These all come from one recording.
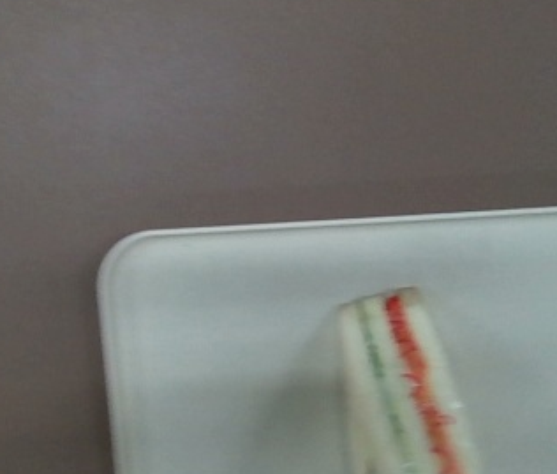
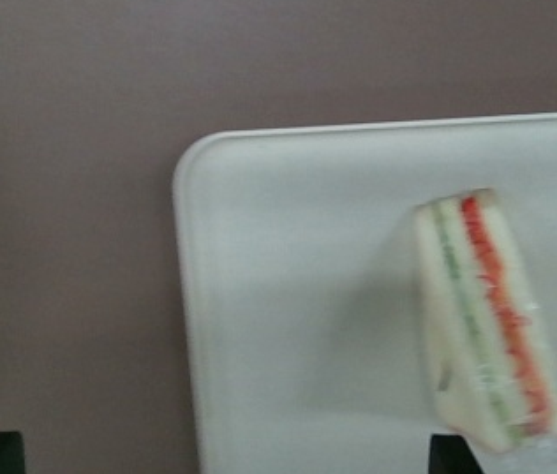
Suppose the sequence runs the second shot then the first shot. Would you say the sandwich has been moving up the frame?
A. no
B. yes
A
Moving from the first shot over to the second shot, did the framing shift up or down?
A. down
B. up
A
